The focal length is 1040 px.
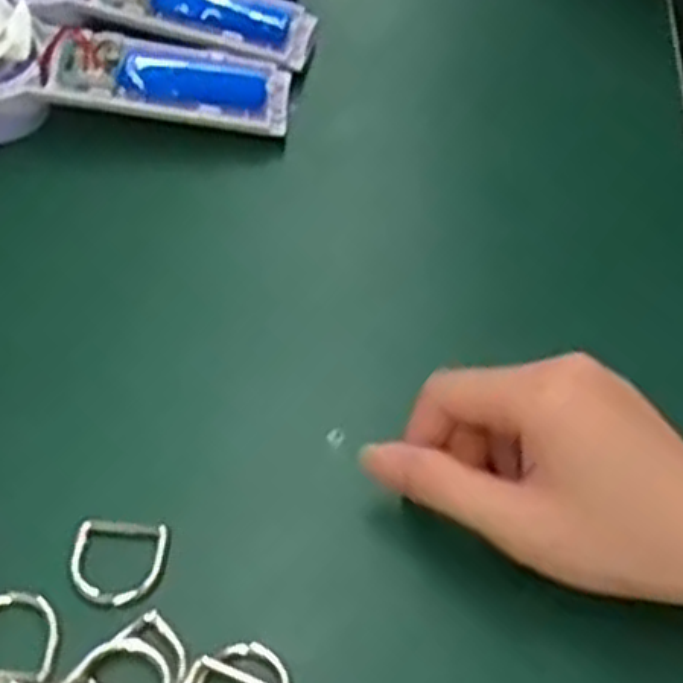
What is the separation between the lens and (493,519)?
13.89 inches

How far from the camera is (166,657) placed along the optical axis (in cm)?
35.7

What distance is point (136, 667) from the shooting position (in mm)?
356

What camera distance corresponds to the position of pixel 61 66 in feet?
1.625

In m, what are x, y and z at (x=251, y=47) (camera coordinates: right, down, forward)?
(-0.043, -0.143, 0.514)

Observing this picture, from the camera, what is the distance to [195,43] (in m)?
0.518

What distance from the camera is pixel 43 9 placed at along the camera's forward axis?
0.520m

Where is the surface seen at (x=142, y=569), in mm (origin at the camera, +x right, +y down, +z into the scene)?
(-72, 83, 382)

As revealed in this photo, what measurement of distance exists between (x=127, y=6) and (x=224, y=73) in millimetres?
64

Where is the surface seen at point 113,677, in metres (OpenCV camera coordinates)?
(-0.077, 0.114, 0.353)

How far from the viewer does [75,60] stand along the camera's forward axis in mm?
497

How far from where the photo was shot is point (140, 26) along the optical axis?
1.709ft

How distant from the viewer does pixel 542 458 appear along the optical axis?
347 millimetres
